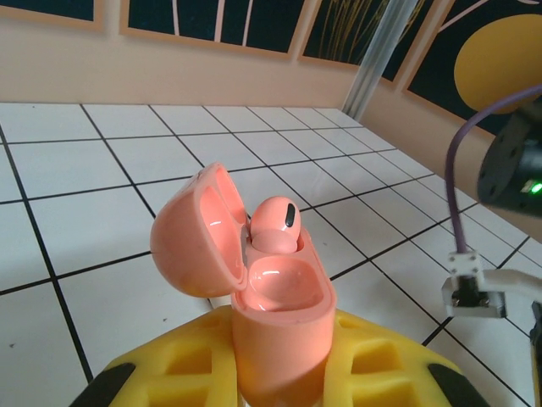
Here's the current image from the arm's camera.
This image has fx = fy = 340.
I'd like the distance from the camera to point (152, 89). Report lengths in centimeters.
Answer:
roughly 52.8 cm
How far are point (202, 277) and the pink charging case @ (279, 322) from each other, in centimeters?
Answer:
roughly 1.6 cm
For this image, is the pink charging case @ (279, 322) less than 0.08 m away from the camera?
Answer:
yes
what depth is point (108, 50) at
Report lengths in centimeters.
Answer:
roughly 45.6 cm
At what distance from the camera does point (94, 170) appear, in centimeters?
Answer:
roughly 36.8 cm
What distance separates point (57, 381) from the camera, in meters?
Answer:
roughly 0.201 m
